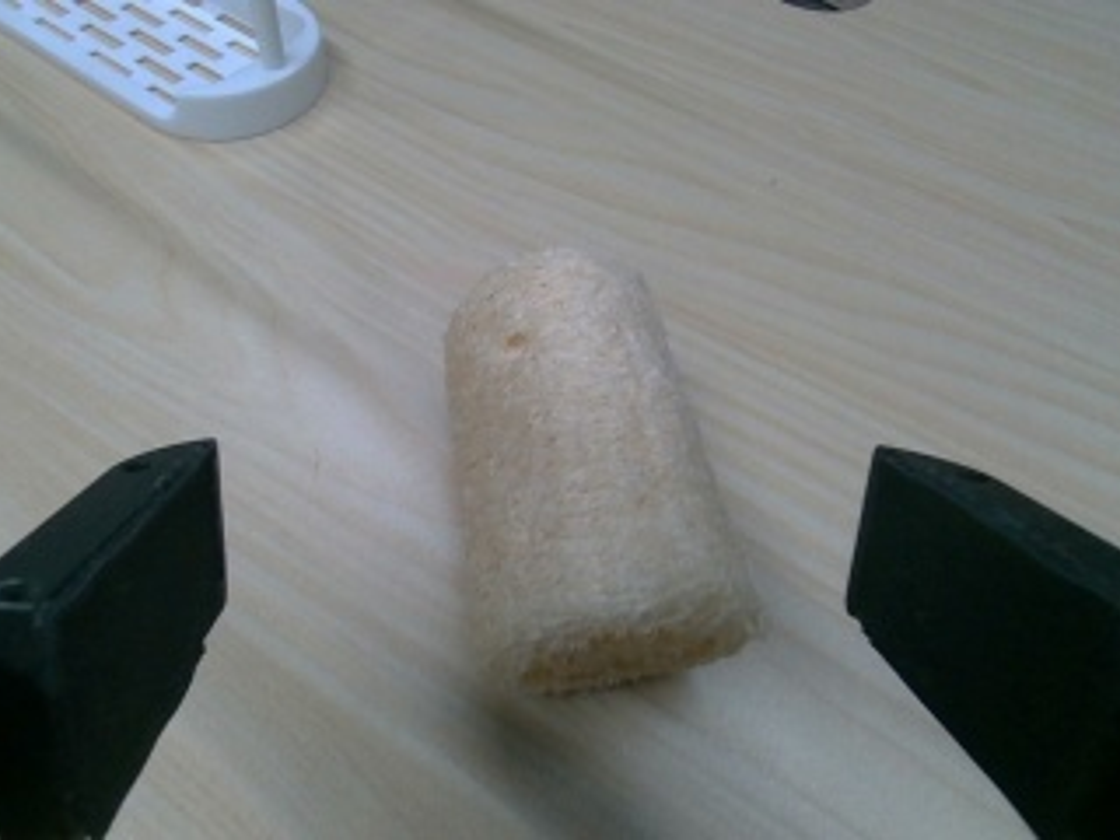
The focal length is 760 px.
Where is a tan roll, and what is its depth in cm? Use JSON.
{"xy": [586, 481], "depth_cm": 12.6}
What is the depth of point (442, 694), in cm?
15.3
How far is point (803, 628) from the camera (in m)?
0.16
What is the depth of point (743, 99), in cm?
26.5
